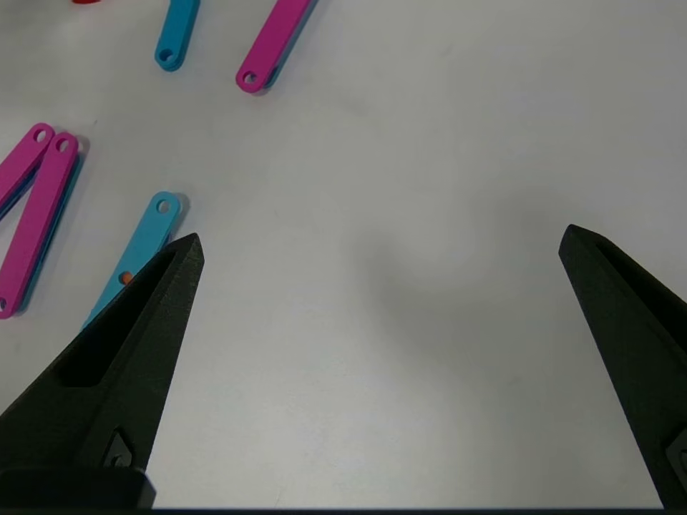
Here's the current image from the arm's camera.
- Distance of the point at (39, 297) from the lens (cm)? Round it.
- 31 cm.
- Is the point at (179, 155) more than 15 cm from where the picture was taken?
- Yes.
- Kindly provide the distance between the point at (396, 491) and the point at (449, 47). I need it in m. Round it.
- 0.27 m.
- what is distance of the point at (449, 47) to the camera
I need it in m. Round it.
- 0.30 m.
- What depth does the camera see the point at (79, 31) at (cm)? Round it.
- 35 cm.
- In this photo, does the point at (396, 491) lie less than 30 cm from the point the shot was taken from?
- Yes.
